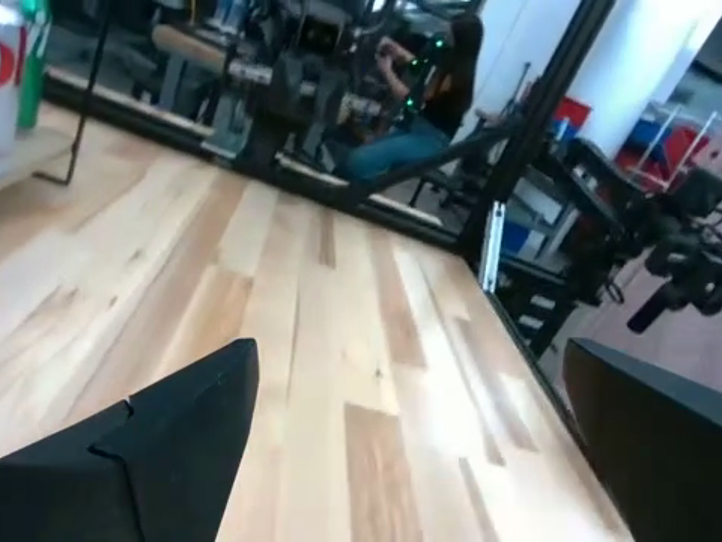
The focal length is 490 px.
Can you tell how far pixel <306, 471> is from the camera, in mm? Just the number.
294
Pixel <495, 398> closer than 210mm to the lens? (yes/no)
no
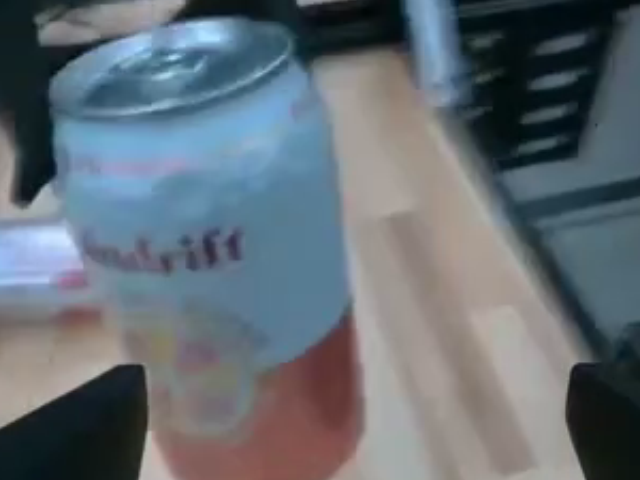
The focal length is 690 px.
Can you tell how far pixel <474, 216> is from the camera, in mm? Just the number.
507
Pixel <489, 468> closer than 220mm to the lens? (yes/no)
no
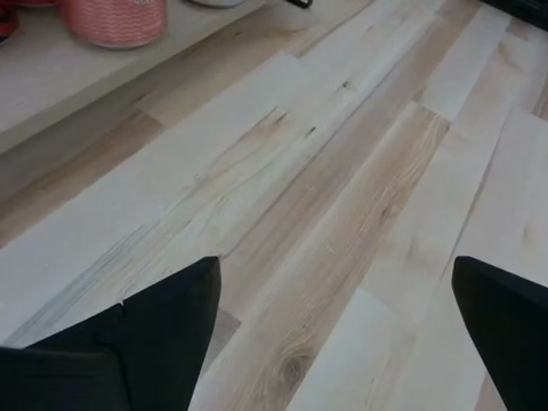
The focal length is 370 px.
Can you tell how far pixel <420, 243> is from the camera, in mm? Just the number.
251
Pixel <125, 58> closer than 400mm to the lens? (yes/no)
yes
